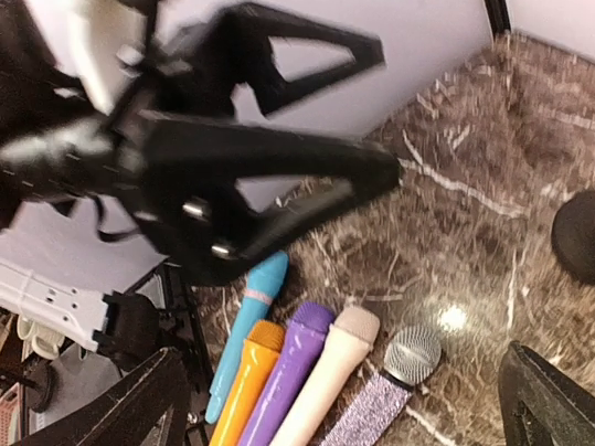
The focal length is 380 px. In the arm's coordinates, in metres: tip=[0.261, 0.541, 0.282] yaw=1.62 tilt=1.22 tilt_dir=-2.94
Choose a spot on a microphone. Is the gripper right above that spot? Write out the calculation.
Microphone: at (413, 354)
Where the gripper would land: (463, 428)
Offset right in the image ≈ -0.035 m
Offset up in the image ≈ 0.073 m
Image right, in the arm's axes = (cos(yaw), sin(yaw)) = (cos(1.62), sin(1.62)) = (-0.049, 0.999)
Image up, in the arm's axes = (-sin(yaw), cos(yaw)) = (-0.999, -0.049)
Move = offset right × image right + offset up × image up = -0.035 × (-0.049, 0.999) + 0.073 × (-0.999, -0.049) = (-0.071, -0.039) m
New position = tip + move = (0.261, 0.541) + (-0.071, -0.039) = (0.190, 0.502) m
Length of the move = √((-0.071)² + (-0.039)²) = 0.081 m
Lined up (within 0.02 m)? 0.081 ≥ 0.02, so no
